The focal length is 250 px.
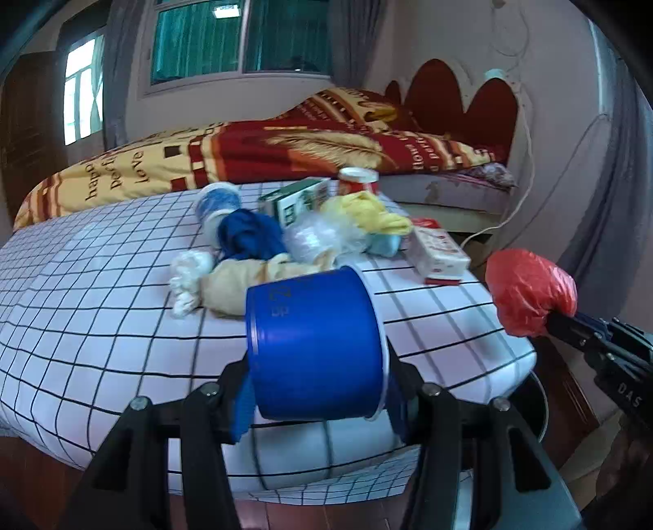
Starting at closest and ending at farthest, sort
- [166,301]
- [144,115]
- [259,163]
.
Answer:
[166,301] → [259,163] → [144,115]

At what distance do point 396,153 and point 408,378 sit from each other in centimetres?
67.6

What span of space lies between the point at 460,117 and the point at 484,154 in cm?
45.2

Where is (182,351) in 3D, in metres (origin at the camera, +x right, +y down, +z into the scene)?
(-0.111, 0.059, 0.174)

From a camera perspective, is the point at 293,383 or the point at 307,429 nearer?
the point at 293,383

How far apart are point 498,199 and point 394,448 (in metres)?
1.007

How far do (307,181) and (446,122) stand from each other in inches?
46.40

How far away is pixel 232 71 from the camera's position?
1.379m

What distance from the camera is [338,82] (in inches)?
61.16

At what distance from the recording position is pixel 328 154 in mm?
564

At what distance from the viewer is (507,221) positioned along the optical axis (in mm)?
824

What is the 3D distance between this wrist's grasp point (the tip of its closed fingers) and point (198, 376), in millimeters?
101

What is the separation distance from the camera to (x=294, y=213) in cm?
31.6

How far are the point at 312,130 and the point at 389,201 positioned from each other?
1.137 ft

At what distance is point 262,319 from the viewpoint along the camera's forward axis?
8.9 centimetres

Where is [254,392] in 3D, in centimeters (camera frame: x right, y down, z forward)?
(-2.5, 4.4, 8.6)

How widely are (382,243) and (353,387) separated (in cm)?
21.8

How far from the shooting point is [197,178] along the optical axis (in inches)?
20.03

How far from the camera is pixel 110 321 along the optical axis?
0.185 meters

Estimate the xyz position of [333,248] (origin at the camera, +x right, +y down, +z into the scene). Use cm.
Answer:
(1.5, -3.1, 25.9)

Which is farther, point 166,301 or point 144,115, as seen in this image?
point 144,115

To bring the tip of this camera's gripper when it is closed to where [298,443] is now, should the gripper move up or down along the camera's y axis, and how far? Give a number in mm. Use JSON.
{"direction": "down", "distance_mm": 67}

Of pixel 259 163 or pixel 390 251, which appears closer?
pixel 390 251

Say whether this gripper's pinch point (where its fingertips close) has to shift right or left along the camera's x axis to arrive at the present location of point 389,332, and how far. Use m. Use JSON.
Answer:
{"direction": "right", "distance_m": 0.060}

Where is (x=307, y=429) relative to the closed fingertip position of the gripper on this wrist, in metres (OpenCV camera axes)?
(-0.007, 0.060, 0.005)

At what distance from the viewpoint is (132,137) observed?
4.544 feet

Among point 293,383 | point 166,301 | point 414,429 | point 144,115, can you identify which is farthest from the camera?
point 144,115
